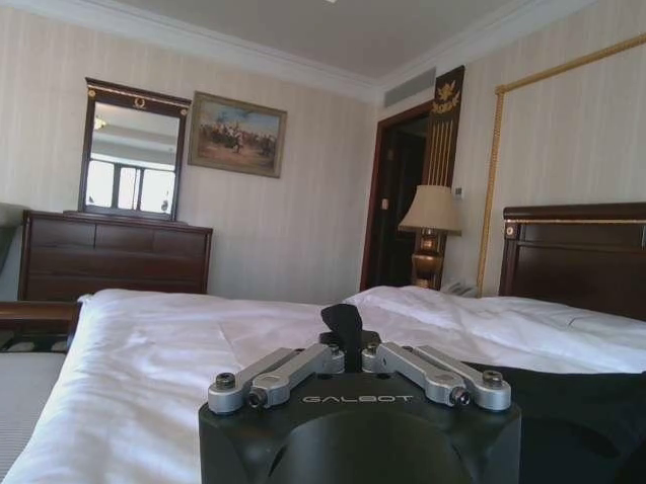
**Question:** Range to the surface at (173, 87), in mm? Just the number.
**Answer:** 3234

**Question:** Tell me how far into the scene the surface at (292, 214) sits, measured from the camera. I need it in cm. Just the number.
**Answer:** 369.1

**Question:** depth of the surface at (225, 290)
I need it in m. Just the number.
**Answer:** 3.475

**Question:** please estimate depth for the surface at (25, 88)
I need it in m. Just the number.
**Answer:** 2.844

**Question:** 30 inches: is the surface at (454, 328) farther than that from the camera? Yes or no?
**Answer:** Yes

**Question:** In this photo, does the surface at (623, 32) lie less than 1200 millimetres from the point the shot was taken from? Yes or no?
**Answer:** No

